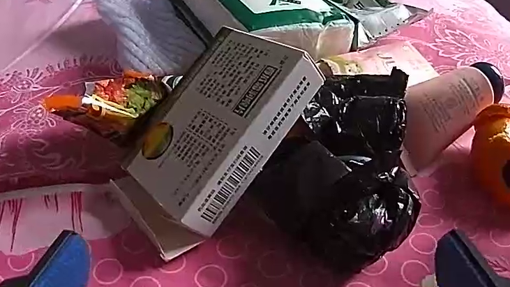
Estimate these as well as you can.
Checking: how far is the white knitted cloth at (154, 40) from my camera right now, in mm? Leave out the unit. 303
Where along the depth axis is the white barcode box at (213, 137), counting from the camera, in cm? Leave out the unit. 19.5
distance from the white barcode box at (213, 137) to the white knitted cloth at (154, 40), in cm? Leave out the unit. 13.8
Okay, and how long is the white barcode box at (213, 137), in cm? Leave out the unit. 9.5
